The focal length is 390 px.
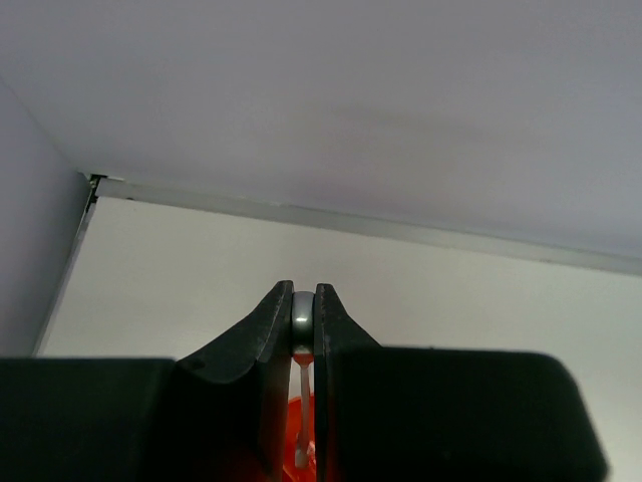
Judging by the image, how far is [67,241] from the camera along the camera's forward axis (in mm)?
365

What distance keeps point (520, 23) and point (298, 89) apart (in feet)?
0.413

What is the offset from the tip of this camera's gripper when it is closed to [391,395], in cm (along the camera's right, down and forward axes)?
(1.2, -0.5, -11.8)

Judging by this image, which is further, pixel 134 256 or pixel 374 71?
pixel 134 256

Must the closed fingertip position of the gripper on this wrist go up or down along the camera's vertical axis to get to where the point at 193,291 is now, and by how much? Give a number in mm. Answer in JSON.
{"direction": "down", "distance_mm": 23}

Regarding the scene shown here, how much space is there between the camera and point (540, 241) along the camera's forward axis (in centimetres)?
39.8

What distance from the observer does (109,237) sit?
35.7 centimetres

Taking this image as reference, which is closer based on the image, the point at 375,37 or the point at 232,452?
the point at 232,452

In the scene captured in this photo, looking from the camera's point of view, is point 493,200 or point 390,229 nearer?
point 493,200

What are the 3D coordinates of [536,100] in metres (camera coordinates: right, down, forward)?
(0.131, -0.087, 0.232)

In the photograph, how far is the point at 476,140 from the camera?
27.1cm

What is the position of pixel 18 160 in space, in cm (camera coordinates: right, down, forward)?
(-24.2, -7.0, 31.4)

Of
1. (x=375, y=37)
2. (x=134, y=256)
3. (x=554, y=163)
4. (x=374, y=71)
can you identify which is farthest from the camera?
(x=134, y=256)

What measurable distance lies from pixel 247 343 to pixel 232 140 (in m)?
0.248

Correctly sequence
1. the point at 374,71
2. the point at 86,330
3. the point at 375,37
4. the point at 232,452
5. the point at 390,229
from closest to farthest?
1. the point at 232,452
2. the point at 375,37
3. the point at 374,71
4. the point at 86,330
5. the point at 390,229

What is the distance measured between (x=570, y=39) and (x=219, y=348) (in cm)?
22.3

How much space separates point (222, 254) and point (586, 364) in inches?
13.79

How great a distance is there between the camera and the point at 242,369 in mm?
70

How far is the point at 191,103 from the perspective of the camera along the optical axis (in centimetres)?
27.2

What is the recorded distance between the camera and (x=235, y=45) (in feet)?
0.726

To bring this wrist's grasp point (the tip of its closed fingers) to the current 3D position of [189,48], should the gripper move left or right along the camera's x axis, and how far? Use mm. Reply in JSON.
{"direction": "left", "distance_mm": 69}

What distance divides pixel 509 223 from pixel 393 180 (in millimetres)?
130

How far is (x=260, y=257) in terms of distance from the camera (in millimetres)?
364

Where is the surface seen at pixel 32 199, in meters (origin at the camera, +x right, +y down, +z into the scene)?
(-0.248, -0.041, 0.337)

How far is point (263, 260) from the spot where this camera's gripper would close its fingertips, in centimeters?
21.9

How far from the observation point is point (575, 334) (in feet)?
1.202

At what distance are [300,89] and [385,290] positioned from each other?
0.197 metres
